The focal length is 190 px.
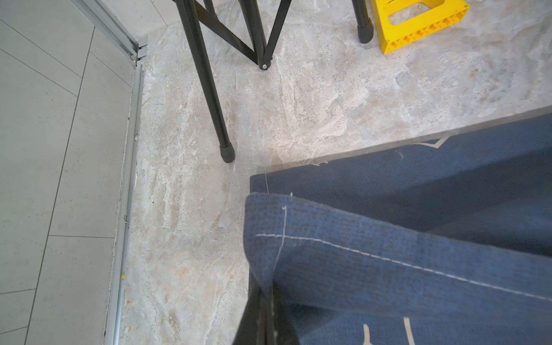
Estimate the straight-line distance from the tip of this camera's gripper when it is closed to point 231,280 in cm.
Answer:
14.2

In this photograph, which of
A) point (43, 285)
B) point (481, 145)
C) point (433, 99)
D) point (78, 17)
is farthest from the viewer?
point (78, 17)

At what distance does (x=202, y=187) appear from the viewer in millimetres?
259

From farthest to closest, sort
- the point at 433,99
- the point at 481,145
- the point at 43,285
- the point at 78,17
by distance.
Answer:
the point at 78,17, the point at 43,285, the point at 433,99, the point at 481,145

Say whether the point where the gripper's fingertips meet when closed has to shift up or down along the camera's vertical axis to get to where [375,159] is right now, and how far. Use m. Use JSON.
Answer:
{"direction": "up", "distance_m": 0.069}

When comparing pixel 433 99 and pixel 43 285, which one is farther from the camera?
pixel 43 285

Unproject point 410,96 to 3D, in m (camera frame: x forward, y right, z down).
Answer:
(0.228, 0.165, -0.089)

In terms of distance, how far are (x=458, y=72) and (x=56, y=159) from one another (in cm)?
53.9

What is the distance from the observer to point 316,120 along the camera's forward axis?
0.248 meters

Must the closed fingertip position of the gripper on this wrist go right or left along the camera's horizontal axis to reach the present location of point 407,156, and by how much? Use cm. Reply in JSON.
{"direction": "right", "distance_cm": 14.4}

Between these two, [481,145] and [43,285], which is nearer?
[481,145]

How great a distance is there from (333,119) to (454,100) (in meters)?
0.130

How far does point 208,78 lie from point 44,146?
10.88 inches

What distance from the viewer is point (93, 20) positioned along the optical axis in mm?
360

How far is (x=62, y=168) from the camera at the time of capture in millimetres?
284

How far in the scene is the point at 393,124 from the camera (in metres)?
0.223

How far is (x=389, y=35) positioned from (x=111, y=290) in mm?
482

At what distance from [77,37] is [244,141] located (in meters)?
0.355

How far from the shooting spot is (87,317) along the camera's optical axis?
265 millimetres

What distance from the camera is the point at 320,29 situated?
11.30 inches

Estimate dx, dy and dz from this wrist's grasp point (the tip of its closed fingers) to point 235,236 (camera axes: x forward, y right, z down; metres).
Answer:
(0.135, -0.043, 0.016)

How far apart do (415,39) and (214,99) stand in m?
0.263

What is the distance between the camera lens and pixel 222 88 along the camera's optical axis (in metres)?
0.300

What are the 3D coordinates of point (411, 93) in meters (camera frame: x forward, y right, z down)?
(0.229, 0.167, -0.093)

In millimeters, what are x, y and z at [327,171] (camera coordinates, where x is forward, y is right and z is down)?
(222, 65, -6)

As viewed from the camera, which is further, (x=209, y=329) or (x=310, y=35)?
(x=310, y=35)

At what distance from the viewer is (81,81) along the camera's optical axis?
1.072 feet
